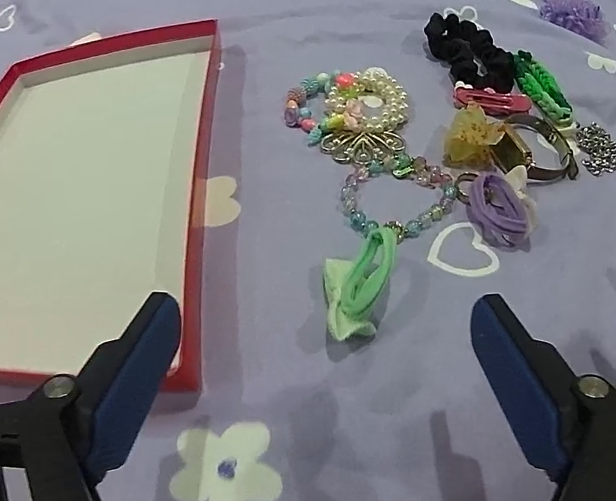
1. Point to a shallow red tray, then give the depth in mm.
201,174, 230 millimeters
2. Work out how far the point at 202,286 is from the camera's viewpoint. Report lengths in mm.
208
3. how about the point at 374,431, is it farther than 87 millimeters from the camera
Yes
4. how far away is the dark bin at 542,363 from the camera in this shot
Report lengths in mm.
Not visible
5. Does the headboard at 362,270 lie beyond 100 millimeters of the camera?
No headboard in this image
